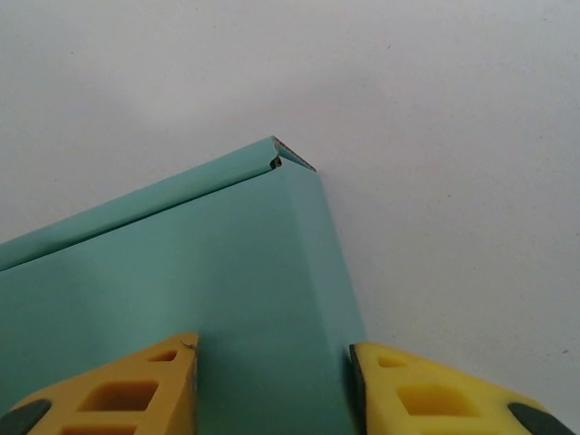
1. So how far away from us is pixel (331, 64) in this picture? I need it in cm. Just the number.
12.9
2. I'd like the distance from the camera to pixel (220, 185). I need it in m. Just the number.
0.096
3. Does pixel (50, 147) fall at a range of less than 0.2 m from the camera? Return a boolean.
true
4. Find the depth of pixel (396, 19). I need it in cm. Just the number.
12.3
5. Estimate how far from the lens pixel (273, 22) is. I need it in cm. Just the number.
13.6
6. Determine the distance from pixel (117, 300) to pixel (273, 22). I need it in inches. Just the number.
4.1
